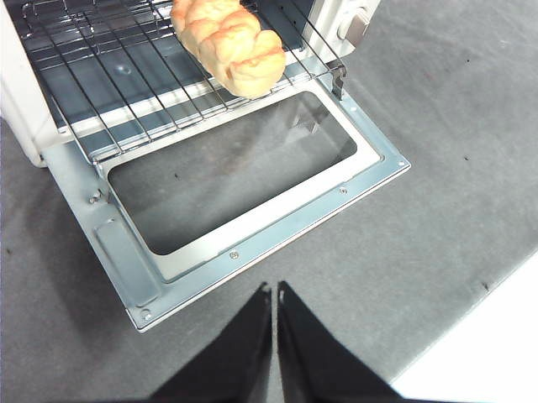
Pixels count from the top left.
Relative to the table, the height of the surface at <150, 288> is 48 mm.
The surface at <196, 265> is 41 mm above the table.
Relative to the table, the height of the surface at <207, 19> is 113 mm.
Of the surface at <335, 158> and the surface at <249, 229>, the surface at <335, 158> is lower.
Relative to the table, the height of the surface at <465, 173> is 0 mm.
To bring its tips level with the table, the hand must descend 200 mm.
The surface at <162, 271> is 42 mm above the table.
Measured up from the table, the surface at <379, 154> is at 40 mm.
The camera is 327 mm above the table.
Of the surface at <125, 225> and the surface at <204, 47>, the surface at <125, 225> is lower.
